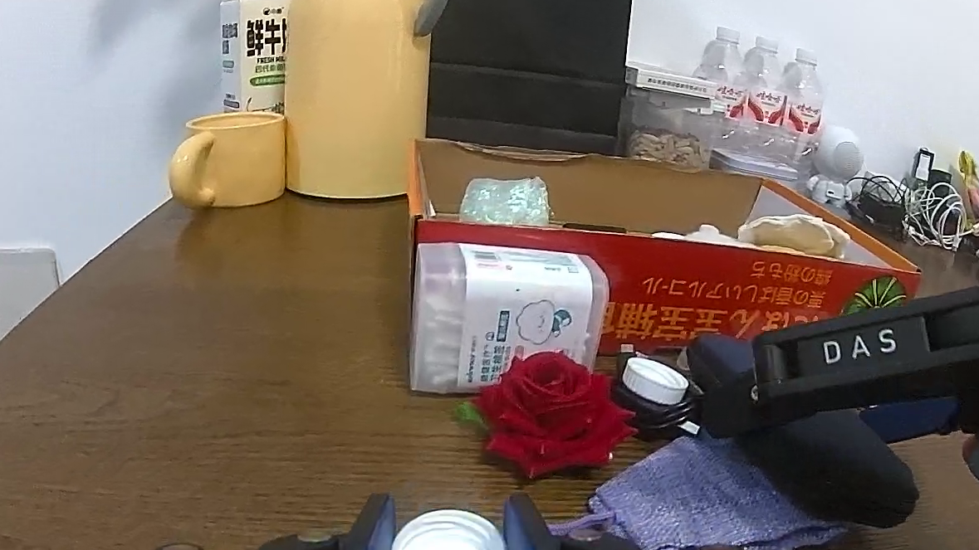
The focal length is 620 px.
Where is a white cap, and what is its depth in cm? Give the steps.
Location: (655, 382)
Edges: (624, 368), (684, 395)
Size in pixels = √((684 - 624)² + (395 - 368)²) = 66 px
Actual size ≈ 2.9 cm
Distance = focal length · actual size / size in pixels = 620 · 2.9 / 66 = 27.2 cm
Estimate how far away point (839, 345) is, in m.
0.161
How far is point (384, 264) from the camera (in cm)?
42.6
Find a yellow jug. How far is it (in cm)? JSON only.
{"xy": [364, 15], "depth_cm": 47.7}
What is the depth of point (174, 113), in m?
0.750
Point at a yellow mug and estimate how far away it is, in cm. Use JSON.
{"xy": [231, 161], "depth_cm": 50.9}
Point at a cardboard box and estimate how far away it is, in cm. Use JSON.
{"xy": [673, 292], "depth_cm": 30.9}
